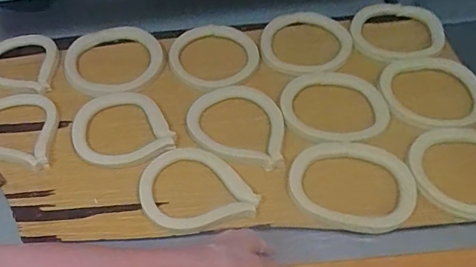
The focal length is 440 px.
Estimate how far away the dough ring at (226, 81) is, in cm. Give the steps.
Edge pixels: (168, 57), (259, 57)
Physical span ~ 16.5 cm
Span in pixels = 259 - 168 = 91 px
Distance = focal length * physical span / span in pixels = 440 * 16.5 / 91 = 79.8 cm
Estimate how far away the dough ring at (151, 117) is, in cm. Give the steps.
Edge pixels: (71, 133), (174, 133)
Physical span ~ 17.1 cm
Span in pixels = 174 - 71 = 103 px
Distance = focal length * physical span / span in pixels = 440 * 17.1 / 103 = 73.0 cm
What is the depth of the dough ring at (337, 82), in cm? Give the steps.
Edge pixels: (279, 106), (388, 107)
Physical span ~ 17.7 cm
Span in pixels = sqrt((388 - 279)**2 + (107 - 106)**2) = 109 px
Distance = focal length * physical span / span in pixels = 440 * 17.7 / 109 = 71.4 cm
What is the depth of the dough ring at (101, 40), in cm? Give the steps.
Edge pixels: (63, 67), (163, 51)
Physical span ~ 18.8 cm
Span in pixels = sqrt((163 - 63)**2 + (67 - 51)**2) = 101 px
Distance = focal length * physical span / span in pixels = 440 * 18.8 / 101 = 81.9 cm
